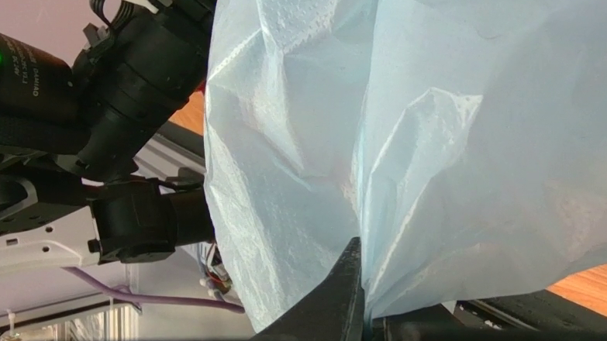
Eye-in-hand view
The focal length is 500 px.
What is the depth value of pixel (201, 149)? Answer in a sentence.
The camera is separated from pixel (201, 149) by 67.8 centimeters.
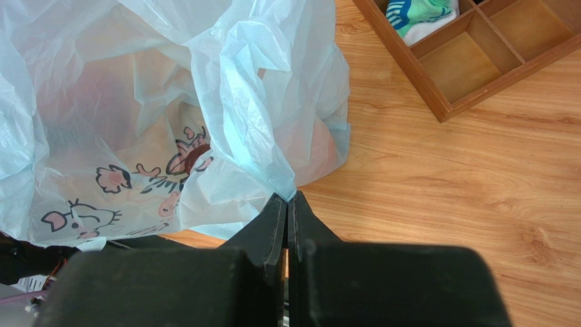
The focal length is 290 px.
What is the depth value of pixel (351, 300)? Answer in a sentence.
The camera is separated from pixel (351, 300) by 3.1 centimeters.
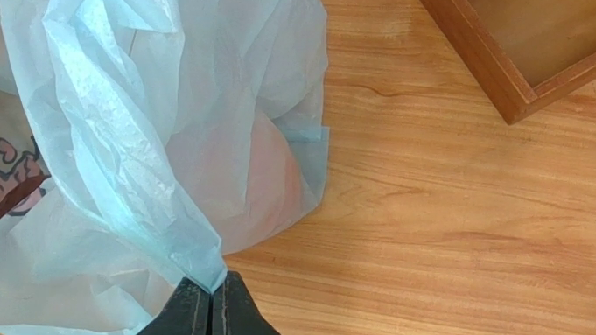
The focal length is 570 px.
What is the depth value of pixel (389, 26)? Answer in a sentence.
The camera is separated from pixel (389, 26) by 40.4 centimeters.
